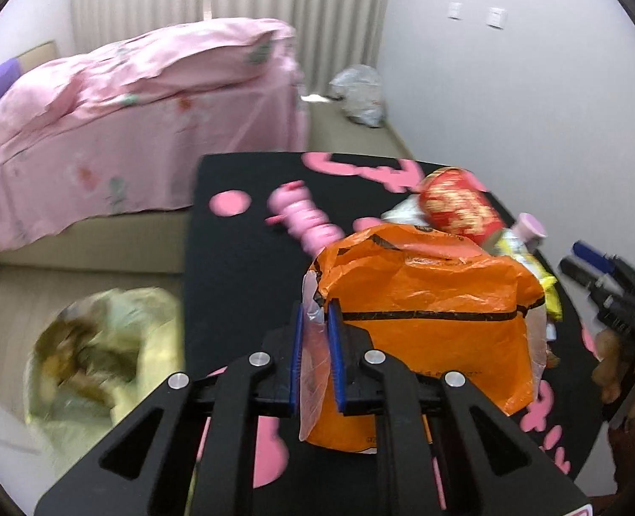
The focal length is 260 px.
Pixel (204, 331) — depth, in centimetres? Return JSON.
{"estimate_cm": 18.0}

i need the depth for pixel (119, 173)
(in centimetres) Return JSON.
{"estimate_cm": 41.8}

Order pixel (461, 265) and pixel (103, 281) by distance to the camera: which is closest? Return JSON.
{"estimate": "pixel (461, 265)"}

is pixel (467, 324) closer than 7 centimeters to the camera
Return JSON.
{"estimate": false}

